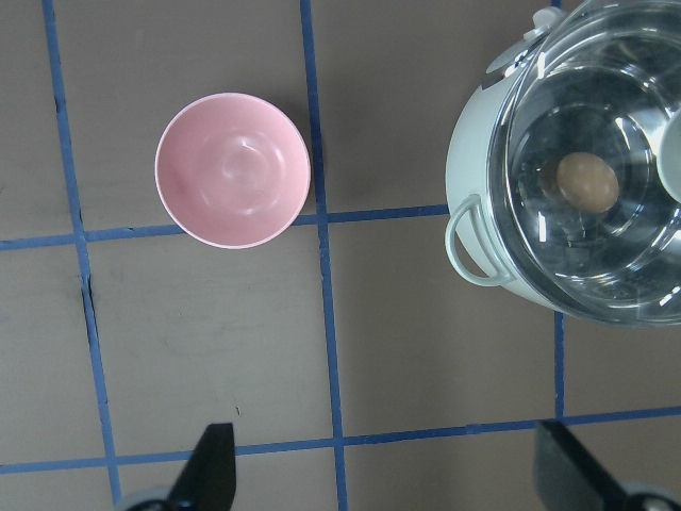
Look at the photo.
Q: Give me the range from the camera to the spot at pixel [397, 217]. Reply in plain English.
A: In camera coordinates, the spot at pixel [397, 217] has a depth of 0.494 metres.
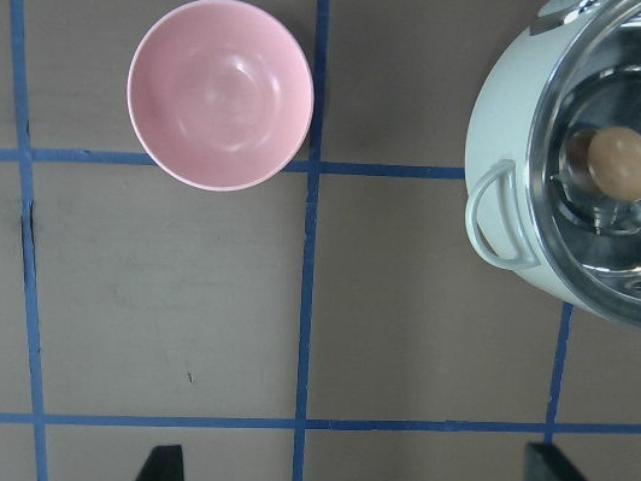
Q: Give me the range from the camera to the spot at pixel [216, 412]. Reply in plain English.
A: In camera coordinates, the spot at pixel [216, 412] has a depth of 0.510 metres.
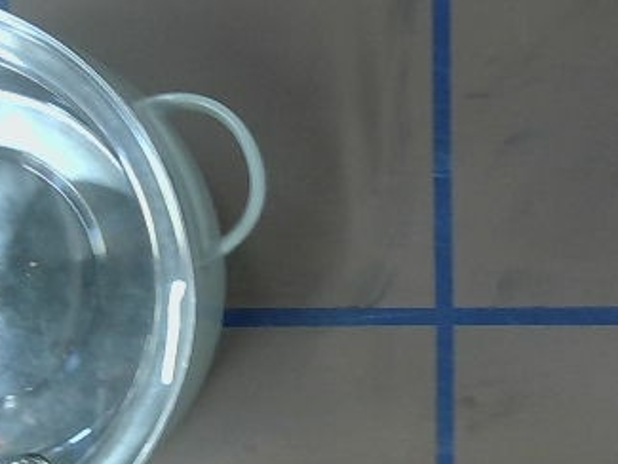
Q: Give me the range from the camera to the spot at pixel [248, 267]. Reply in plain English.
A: In camera coordinates, the spot at pixel [248, 267] has a depth of 0.487 metres.
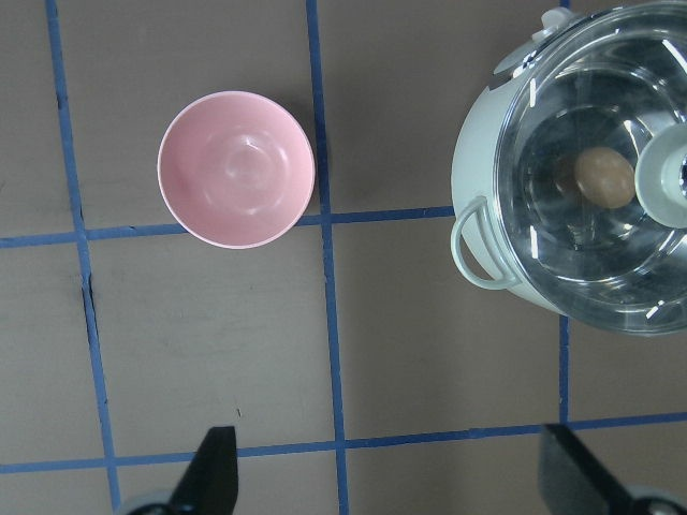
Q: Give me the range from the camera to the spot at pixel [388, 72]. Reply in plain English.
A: In camera coordinates, the spot at pixel [388, 72] has a depth of 0.473 metres.
